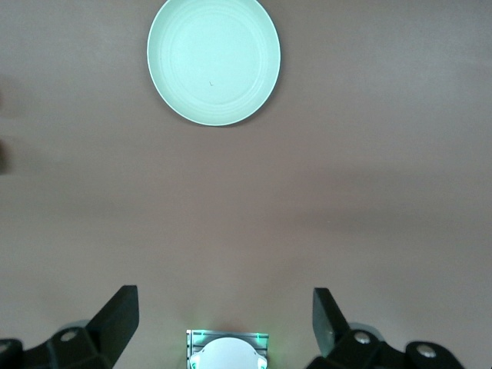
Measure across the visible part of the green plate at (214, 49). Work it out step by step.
Real size ≈ 22.6 cm
Edge pixels: (148, 63), (279, 63)
Apparent size = 279 − 148 = 131 px
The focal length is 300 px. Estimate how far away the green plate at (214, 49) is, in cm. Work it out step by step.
Distance from the camera = focal length × real size ÷ apparent size = 300 × 22.6 ÷ 131 = 51.8 cm
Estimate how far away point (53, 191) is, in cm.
60.1
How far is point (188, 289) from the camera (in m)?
0.669
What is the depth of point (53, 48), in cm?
52.2
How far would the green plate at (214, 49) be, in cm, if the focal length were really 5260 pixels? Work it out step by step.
Distance from the camera = focal length × real size ÷ apparent size = 5260 × 22.6 ÷ 131 = 907.5 cm
